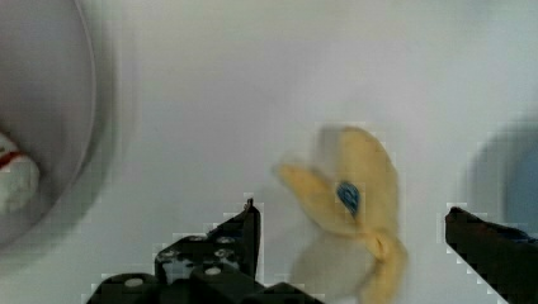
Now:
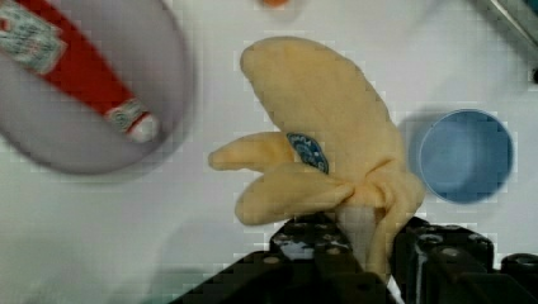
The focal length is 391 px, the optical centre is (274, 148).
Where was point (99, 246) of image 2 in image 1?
out of view
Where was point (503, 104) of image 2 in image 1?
out of view
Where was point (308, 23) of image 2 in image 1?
out of view
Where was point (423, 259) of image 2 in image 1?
on the gripper
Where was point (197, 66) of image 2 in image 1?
out of view
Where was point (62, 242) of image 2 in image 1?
out of view
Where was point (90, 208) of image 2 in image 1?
out of view
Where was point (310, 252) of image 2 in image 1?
on the gripper
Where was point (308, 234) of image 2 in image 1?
on the gripper
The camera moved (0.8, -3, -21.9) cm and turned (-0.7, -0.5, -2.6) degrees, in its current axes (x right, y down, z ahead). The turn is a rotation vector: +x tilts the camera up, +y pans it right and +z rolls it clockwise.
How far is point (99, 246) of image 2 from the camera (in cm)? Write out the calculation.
In image 1: out of view, so can't triangulate
Depth ≈ 48.0 cm
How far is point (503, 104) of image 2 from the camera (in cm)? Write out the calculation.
In image 1: out of view, so can't triangulate
Depth ≈ 46.1 cm
